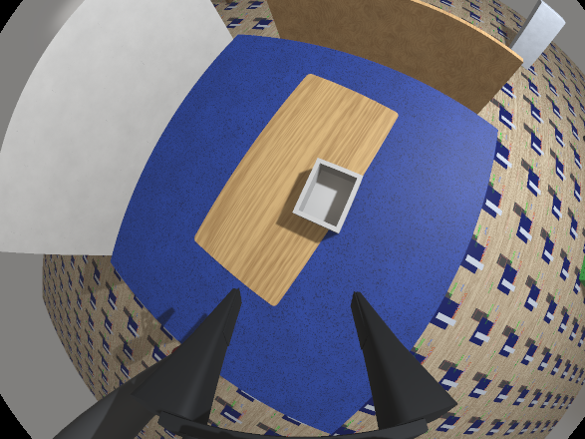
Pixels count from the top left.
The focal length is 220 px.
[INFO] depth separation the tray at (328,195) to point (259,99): 0.055 metres.
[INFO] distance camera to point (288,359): 0.350 metres.
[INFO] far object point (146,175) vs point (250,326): Point (146,175).
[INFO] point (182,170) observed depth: 0.439 metres.
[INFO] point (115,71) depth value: 0.287 metres.
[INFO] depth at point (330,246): 0.356 metres.
